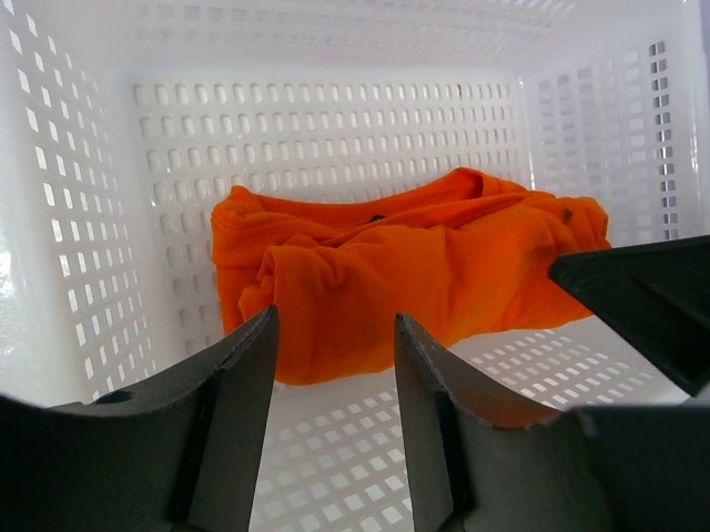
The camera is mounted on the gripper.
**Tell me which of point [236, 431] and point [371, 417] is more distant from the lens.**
point [371, 417]

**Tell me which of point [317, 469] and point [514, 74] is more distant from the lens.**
point [514, 74]

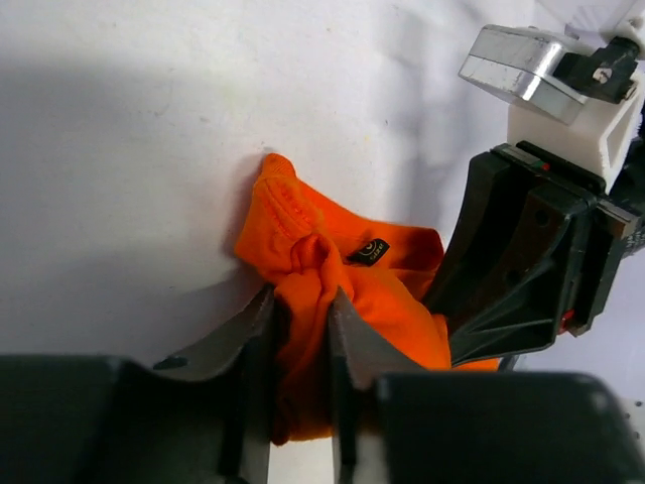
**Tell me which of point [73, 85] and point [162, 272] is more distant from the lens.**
point [162, 272]

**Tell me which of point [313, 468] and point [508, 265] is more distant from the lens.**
point [313, 468]

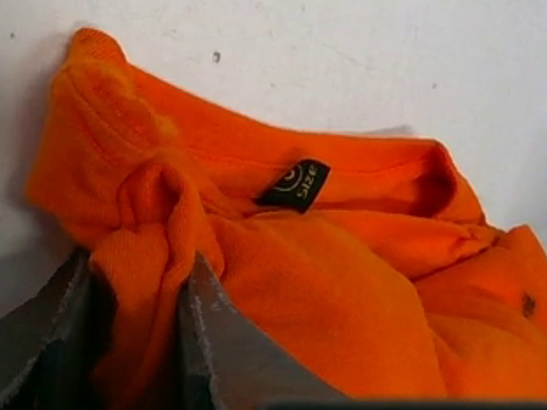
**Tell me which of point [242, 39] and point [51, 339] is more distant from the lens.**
point [242, 39]

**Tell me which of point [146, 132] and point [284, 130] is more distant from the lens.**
point [284, 130]

